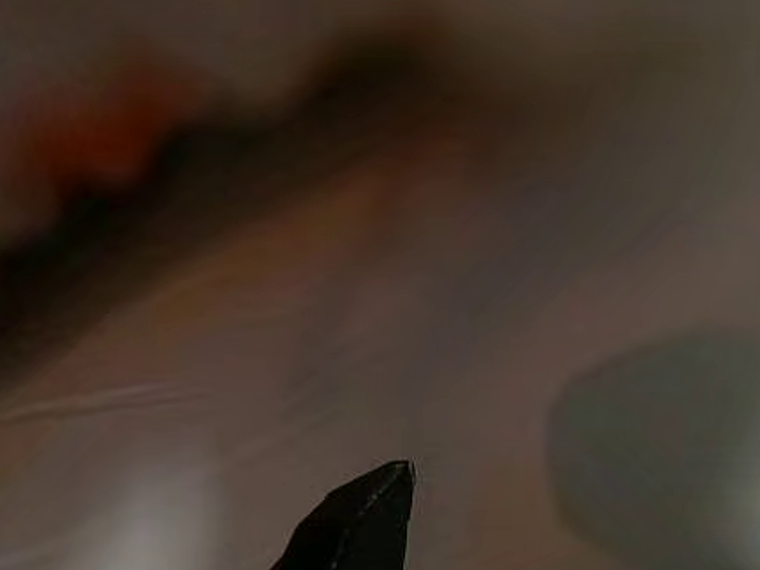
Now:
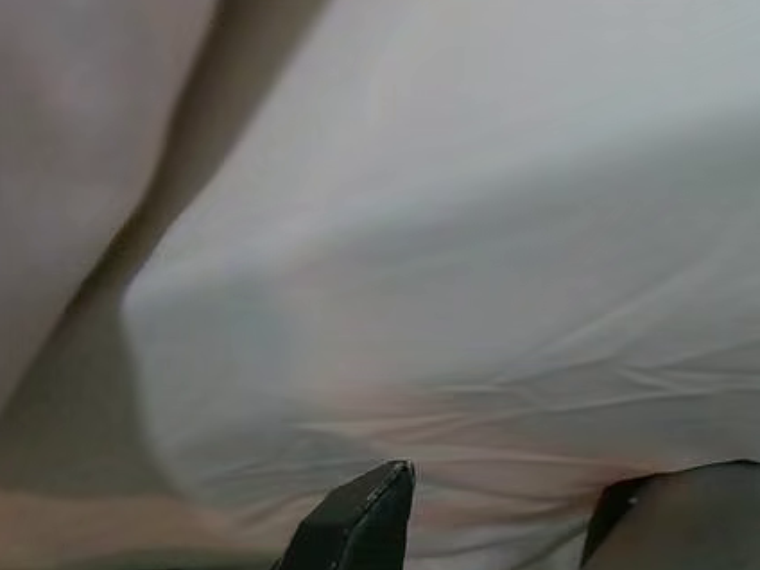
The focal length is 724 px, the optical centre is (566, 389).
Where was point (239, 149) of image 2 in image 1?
hidden
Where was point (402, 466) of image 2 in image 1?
on the gripper
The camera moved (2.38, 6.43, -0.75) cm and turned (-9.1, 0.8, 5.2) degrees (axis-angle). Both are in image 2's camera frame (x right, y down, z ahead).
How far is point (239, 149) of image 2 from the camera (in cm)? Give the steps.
Same point in image 1: hidden, so can't triangulate
Estimated depth ~ 14.6 cm
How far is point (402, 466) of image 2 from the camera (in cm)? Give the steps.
Same point in image 1: it moves with the camera, so can't triangulate
Estimated depth ~ 10.6 cm
